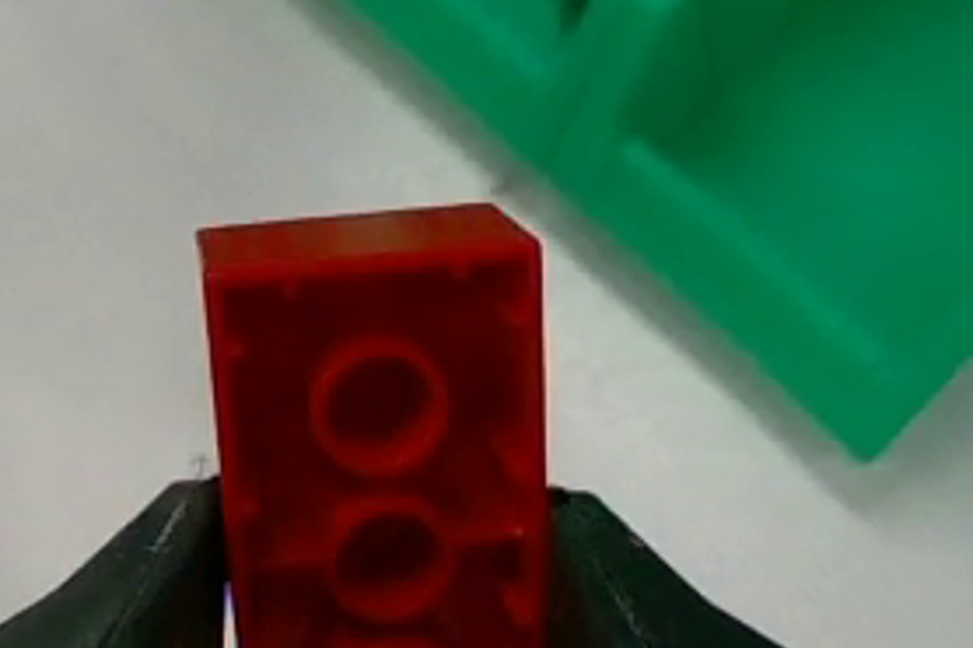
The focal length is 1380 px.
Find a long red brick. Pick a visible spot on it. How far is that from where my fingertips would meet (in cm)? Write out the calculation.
Where the fingertips would meet: at (380, 517), depth: about 14.9 cm
Long red brick: at (376, 520), depth: about 13.5 cm
Forward = object depth - fingertip depth = 13.5 - 14.9 = -1.4 cm
Right of the fingertips: about 0.0 cm
Down from the fingertips: about -0.2 cm
Total distance = sqrt(forward^2 + right^2 + down^2) = sqrt((-1.4)^2 + 0.0^2 + (-0.2)^2) = 1.4 cm
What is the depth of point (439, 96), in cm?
44.5
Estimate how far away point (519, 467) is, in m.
0.135
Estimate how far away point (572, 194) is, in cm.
39.2
